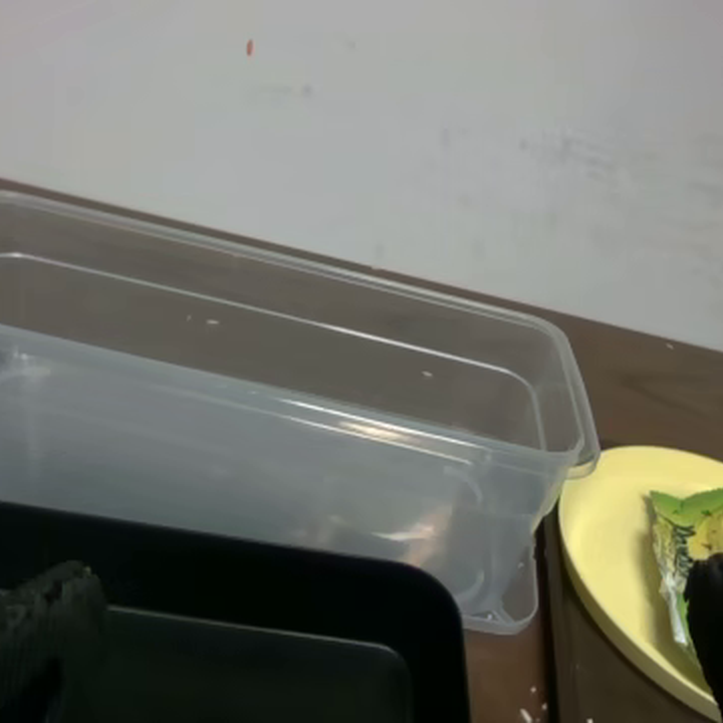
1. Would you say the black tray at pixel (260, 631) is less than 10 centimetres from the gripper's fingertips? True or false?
false
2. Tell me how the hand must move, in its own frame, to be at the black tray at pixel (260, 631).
left: 5.5 centimetres; down: 14.7 centimetres; forward: 12.2 centimetres
